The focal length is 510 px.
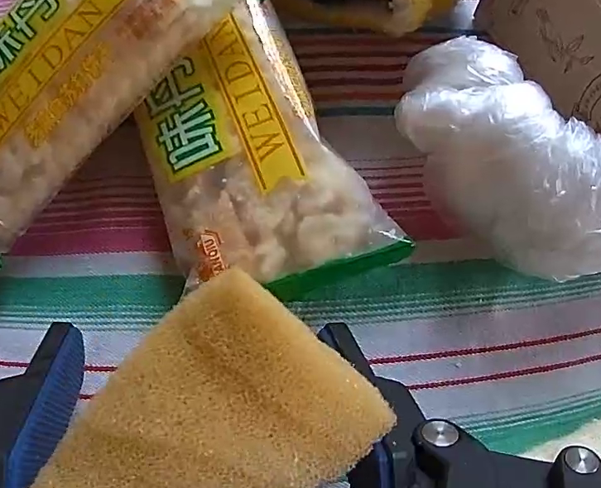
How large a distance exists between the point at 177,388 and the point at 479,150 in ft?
0.28

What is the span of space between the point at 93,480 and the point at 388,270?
91mm

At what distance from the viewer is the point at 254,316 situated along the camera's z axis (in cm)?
9.0

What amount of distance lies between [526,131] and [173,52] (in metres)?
0.09

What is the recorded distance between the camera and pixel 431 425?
0.09 m

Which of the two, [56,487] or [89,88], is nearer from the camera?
[56,487]

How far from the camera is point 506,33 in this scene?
0.15 meters

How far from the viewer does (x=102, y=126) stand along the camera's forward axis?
0.388ft

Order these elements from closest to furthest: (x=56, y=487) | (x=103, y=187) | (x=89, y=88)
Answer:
(x=56, y=487), (x=89, y=88), (x=103, y=187)

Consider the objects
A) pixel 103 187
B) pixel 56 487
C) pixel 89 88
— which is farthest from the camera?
pixel 103 187

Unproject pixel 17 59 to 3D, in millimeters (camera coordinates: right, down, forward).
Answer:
(-74, -49, 113)

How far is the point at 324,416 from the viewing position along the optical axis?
81 mm

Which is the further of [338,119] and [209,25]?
[338,119]

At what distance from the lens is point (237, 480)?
76mm

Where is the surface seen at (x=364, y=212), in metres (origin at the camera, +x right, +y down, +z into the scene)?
(0.016, -0.007, 0.122)

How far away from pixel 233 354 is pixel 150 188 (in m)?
0.07

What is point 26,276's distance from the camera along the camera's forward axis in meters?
0.13

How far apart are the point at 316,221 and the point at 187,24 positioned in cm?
5.7

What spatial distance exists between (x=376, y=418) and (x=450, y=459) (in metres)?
0.01

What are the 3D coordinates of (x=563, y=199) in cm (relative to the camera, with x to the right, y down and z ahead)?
(6.4, -0.9, 11.1)

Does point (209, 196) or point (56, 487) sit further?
point (209, 196)

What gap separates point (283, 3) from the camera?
0.472 ft

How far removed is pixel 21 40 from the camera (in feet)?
0.37
